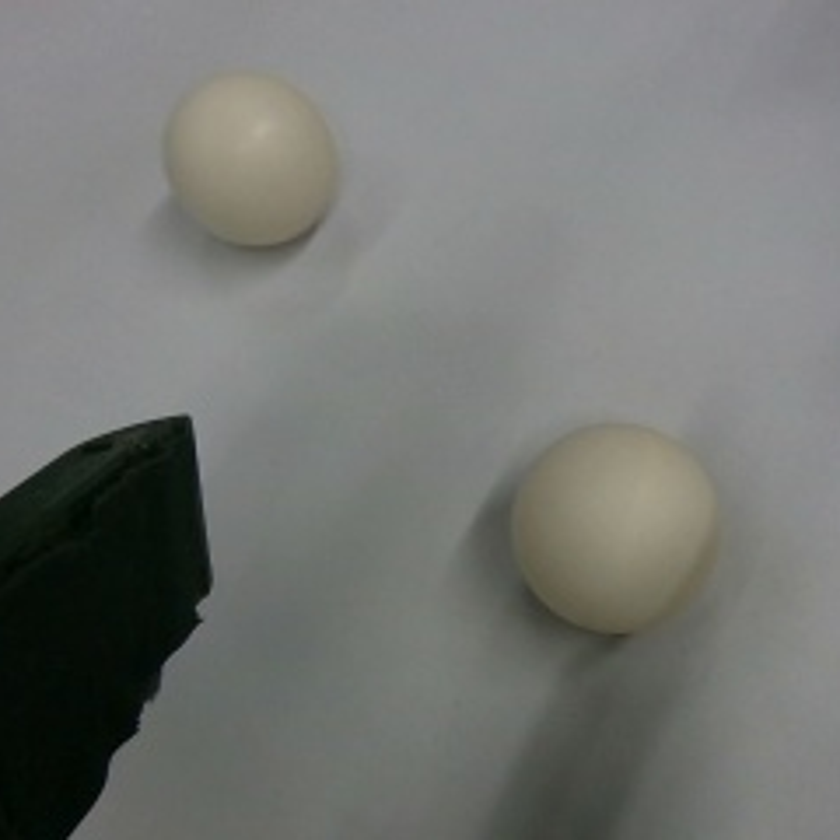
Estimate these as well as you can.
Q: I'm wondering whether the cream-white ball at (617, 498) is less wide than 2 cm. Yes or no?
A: No.
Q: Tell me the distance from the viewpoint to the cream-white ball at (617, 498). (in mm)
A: 131 mm from the camera.
